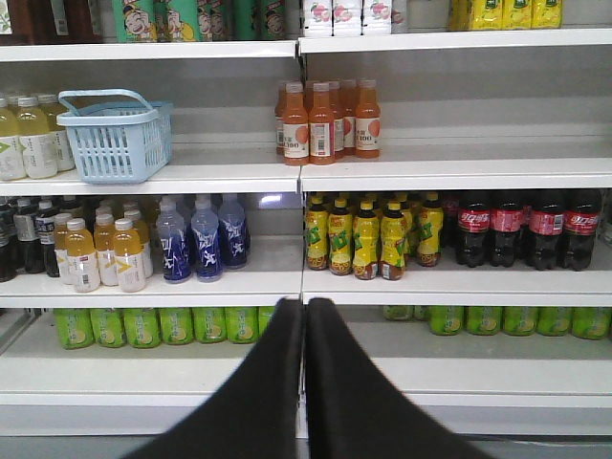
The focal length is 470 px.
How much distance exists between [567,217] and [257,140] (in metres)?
0.858

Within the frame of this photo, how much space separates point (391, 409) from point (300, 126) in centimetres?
110.9

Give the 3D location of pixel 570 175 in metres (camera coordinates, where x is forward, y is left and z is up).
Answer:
(1.054, -0.588, 0.091)

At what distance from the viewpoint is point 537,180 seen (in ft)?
3.476

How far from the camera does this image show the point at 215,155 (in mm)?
1323

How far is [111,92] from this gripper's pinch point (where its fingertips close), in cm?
100.8

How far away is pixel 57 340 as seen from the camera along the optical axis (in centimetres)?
145.1

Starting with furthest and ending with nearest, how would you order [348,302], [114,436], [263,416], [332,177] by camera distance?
[114,436] → [348,302] → [332,177] → [263,416]

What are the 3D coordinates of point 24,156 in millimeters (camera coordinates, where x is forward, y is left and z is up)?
(1101, 643, 139)

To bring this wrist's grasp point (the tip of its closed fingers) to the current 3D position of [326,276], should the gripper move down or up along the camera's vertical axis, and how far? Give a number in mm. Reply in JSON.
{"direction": "down", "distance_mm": 131}

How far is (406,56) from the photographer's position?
1312 millimetres

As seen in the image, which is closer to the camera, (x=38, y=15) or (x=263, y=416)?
(x=263, y=416)

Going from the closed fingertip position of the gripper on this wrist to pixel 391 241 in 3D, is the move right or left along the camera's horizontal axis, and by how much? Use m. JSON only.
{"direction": "right", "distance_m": 0.219}

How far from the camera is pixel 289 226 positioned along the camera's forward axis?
151.4 cm

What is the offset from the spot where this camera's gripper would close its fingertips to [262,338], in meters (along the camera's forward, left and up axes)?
(-0.027, 0.008, 0.006)

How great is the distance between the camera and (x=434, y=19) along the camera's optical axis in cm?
127.6

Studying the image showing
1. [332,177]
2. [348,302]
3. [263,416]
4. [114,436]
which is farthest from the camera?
[114,436]

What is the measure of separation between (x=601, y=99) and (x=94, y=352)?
1.612 meters

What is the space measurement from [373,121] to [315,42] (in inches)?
12.07

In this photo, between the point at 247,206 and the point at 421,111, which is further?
the point at 247,206

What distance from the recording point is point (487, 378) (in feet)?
4.074

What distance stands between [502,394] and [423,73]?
870 millimetres

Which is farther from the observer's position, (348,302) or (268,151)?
(268,151)

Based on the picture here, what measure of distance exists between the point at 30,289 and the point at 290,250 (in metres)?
0.696

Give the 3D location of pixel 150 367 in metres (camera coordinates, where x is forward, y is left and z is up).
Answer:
(1.325, 0.425, -0.420)

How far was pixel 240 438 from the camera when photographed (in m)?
0.062

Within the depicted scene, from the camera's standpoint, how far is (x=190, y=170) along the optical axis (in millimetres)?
1175
